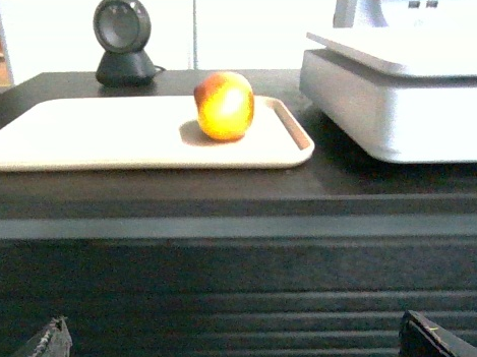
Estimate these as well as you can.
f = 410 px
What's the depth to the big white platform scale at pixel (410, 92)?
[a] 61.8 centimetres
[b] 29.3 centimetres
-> [b] 29.3 centimetres
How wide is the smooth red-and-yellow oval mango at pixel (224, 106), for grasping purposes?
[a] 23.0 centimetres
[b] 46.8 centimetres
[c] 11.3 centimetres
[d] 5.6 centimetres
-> [d] 5.6 centimetres
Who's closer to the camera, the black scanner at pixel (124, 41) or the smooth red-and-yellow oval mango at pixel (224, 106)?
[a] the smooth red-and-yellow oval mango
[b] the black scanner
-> [a] the smooth red-and-yellow oval mango
